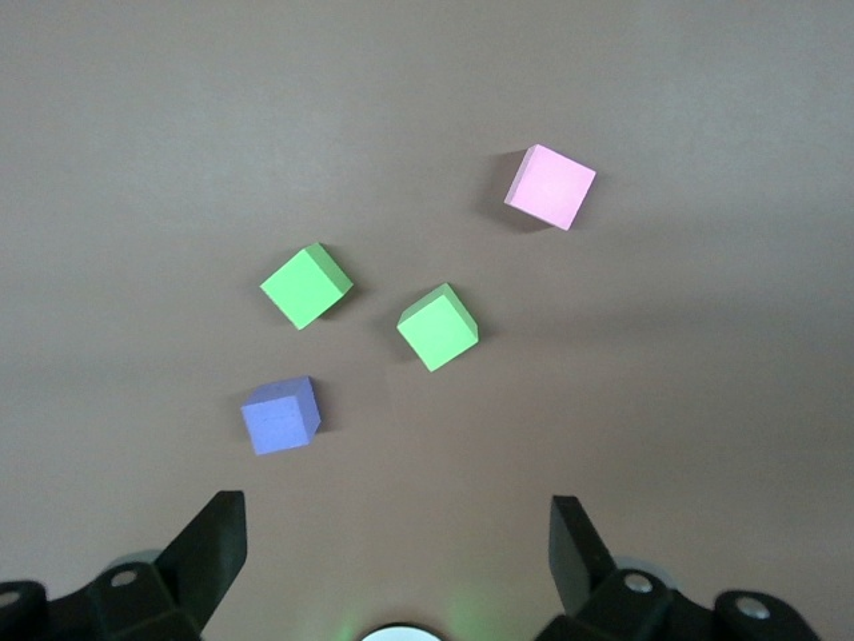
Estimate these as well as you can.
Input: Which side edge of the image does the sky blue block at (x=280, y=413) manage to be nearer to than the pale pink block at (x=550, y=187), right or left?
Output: left
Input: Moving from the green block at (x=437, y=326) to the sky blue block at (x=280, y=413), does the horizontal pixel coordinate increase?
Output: no
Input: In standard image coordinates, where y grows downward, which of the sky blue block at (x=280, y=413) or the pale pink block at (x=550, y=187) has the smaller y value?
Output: the pale pink block
